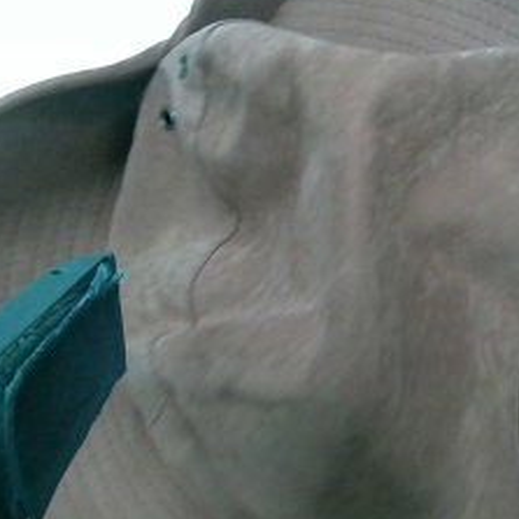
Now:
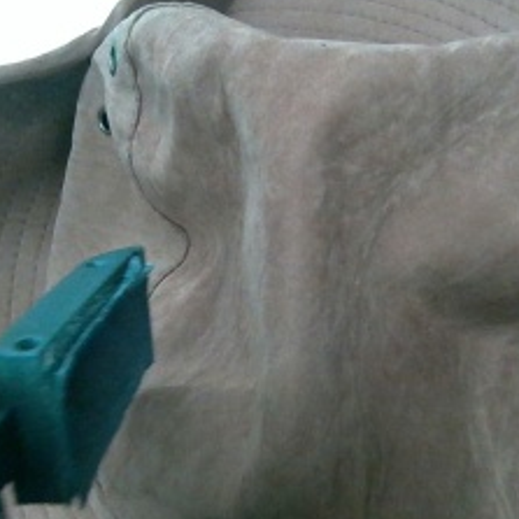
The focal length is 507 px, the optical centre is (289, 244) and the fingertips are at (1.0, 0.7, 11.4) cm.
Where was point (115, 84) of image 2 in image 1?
[184, 86]
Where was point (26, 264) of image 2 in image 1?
[82, 246]
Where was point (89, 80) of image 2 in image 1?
[154, 84]
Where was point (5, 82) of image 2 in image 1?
[83, 85]
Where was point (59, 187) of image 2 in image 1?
[118, 177]
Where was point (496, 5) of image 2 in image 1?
[496, 30]
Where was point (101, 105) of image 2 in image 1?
[164, 105]
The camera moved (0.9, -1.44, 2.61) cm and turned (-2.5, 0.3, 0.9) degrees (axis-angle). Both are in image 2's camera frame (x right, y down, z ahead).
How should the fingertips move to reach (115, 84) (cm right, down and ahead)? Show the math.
Same point in image 1: (184, 86)
Lens distortion: small
Without the rotation = (184, 86) rotated by (2.5, -0.3, -0.9) degrees = (177, 63)
Shift in x = 177 - 115 = 62 px
Pixels from centre = 177 - 289 = -112 px
Depth = (focal length * move right - pixels from centre * move ahead) / shift = (507 * 0.9 - (-112) * 2.61) / 62 = (456.3 - (-292.32)) / 62 = 748.62 / 62 = 12.1 cm
Right of the camera = (x - centre x) * depth / focal length = (115 - 289) * 12.1 / 507 = -4.2 cm
Down from the camera = (y - centre y) * depth / focal length = (84 - 244) * 12.1 / 507 = -3.8 cm
From the fingertips = (right, down, depth) - fingertips = (-4.2, -3.8, 12.1) - (1.0, 0.7, 11.4) = (-5.2, -4.5, 0.7) cm
Between the fingers? no
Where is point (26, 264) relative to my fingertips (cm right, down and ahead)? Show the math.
Same point in image 1: (82, 246)
Lens distortion: small
Without the rotation = (82, 246) rotated by (2.5, -0.3, -0.9) degrees = (79, 227)
Shift in x = 79 - 26 = 53 px
Pixels from centre = 79 - 289 = -210 px
Depth = (focal length * move right - pixels from centre * move ahead) / shift = (507 * 0.9 - (-210) * 2.61) / 53 = (456.3 - (-548.1)) / 53 = 1004.4 / 53 = 19.0 cm
Right of the camera = (x - centre x) * depth / focal length = (26 - 289) * 19.0 / 507 = -9.9 cm
Down from the camera = (y - centre y) * depth / focal length = (264 - 244) * 19.0 / 507 = 0.7 cm
From the fingertips = (right, down, depth) - fingertips = (-9.9, 0.7, 19.0) - (1.0, 0.7, 11.4) = (-10.9, 0.0, 7.6) cm
Between the fingers? no
